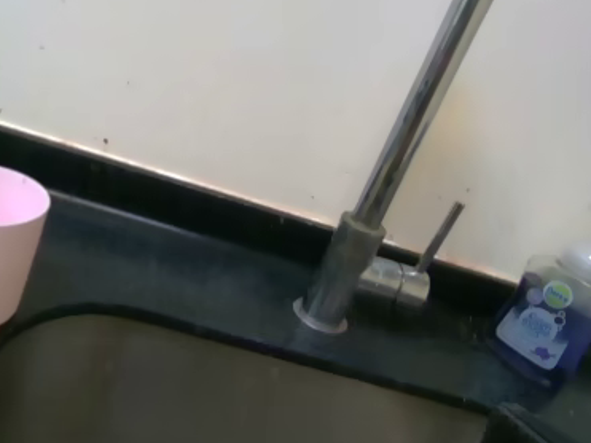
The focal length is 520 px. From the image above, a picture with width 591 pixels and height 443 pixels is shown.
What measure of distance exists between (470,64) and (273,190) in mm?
196

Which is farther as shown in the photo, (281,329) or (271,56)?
(271,56)

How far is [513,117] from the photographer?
18.93 inches

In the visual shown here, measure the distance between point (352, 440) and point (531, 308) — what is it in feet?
0.629

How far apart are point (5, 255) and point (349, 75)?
1.011 ft

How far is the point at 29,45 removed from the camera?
41.9 cm

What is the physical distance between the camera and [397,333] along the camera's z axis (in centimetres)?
44.8

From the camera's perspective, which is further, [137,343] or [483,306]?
[483,306]

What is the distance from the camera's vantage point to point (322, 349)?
388mm

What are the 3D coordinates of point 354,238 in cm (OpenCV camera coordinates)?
(4.1, 1.2, 38.3)

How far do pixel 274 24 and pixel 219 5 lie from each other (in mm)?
48

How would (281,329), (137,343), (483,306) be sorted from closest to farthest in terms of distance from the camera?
(137,343), (281,329), (483,306)

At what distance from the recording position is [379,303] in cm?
43.2

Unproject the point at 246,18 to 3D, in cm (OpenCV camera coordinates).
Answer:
(-4.1, -16.5, 42.7)

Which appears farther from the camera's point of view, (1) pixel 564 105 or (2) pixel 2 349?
(1) pixel 564 105

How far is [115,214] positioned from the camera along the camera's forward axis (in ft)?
1.494

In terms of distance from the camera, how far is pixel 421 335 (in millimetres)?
460

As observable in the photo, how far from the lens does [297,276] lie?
47.2 centimetres

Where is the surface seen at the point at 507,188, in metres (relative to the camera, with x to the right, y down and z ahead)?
(0.191, -0.029, 0.506)

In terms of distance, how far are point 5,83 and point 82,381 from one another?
0.880ft

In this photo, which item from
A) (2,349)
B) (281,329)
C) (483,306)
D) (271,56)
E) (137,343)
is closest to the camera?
(2,349)

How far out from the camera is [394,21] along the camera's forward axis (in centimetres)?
43.9

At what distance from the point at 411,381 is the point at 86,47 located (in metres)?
0.373
